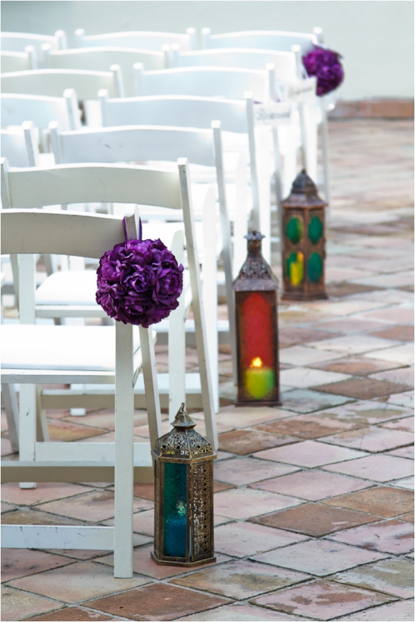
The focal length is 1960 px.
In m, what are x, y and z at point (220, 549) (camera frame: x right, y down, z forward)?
(0.03, 0.52, 4.30)

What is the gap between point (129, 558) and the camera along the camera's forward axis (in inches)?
158

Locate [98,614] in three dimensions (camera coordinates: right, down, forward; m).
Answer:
(-0.21, 0.57, 3.72)

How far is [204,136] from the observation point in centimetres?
557

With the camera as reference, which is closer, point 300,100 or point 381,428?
point 381,428

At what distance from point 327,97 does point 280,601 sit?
7.62 m

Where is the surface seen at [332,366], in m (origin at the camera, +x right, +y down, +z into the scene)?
(0.44, 0.19, 6.85)

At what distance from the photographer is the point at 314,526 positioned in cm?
448

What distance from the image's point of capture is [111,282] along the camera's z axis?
3.71 meters

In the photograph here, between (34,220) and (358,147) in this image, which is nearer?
(34,220)

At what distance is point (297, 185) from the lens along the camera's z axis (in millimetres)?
8067

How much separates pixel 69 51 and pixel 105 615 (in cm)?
570

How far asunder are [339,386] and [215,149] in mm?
1160

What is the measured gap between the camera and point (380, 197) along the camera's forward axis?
509 inches

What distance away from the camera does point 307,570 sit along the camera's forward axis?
405 cm

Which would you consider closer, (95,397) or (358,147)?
(95,397)

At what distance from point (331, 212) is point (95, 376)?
26.5 ft

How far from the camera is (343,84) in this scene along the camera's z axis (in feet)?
70.0

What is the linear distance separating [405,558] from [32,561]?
80cm

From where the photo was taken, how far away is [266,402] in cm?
613

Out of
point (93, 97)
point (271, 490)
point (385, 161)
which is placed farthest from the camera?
point (385, 161)

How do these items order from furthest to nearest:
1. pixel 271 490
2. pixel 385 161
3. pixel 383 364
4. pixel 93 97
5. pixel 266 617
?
1. pixel 385 161
2. pixel 93 97
3. pixel 383 364
4. pixel 271 490
5. pixel 266 617

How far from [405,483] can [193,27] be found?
54.7 feet
